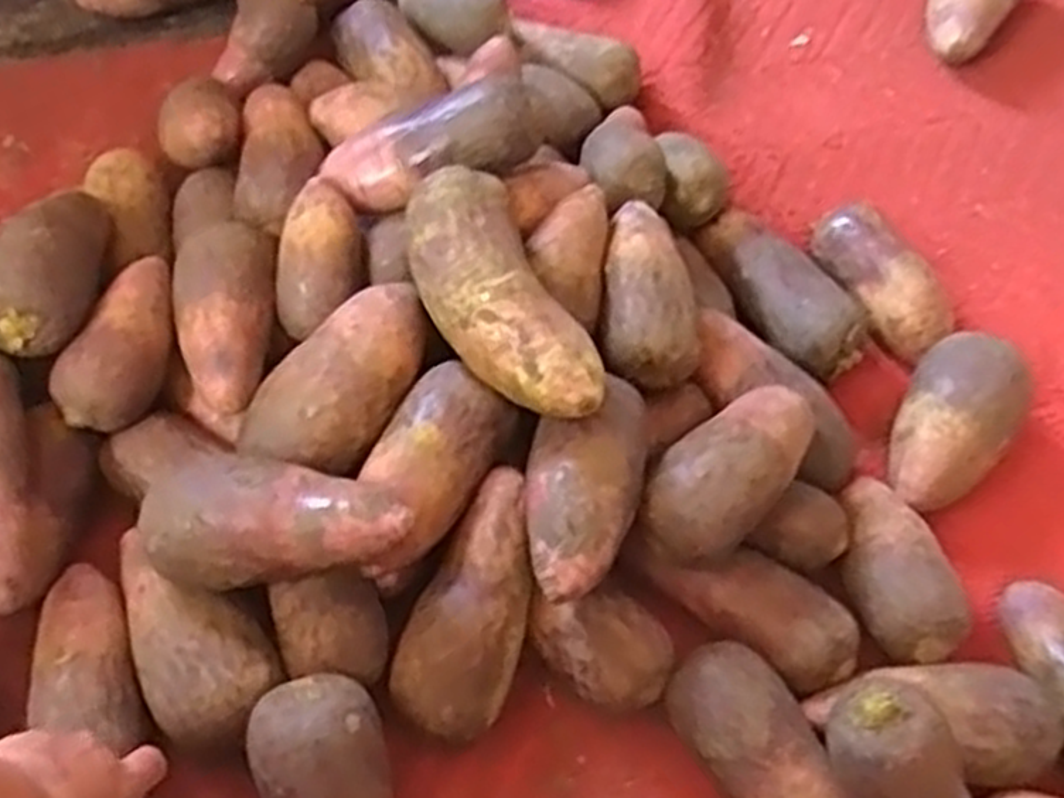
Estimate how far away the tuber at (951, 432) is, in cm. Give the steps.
Edges: (1001, 337), (915, 509)
True size ≈ 14.6 cm
Size in the image = √((1001 − 915)² + (509 − 337)²) = 192 px
Focal length ≈ 1090 px
Depth = focal length × true size ÷ size in the image = 1090 × 14.6 ÷ 192 = 82.9 cm
